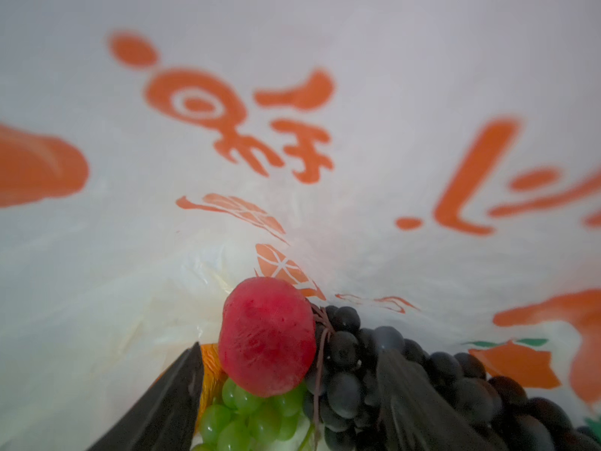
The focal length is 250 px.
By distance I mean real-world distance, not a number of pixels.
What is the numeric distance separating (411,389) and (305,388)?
112mm

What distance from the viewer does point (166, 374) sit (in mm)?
76

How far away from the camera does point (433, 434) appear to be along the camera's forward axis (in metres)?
0.064

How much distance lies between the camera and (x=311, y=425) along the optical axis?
0.556 ft

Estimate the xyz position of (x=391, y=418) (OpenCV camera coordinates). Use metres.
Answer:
(0.031, 0.061, 0.088)

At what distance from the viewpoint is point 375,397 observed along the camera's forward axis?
0.134 meters

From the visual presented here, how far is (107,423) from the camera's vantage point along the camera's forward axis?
0.197 meters

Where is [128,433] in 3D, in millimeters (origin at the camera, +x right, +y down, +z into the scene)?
(-40, 45, 58)

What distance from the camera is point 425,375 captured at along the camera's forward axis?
0.132 meters

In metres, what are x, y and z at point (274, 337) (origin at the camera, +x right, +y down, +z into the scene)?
(-0.014, 0.055, 0.134)

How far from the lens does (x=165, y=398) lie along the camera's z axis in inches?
2.74

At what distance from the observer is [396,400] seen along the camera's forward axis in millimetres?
83

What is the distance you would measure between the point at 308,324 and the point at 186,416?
7.4 centimetres

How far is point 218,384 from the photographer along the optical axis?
0.568 ft
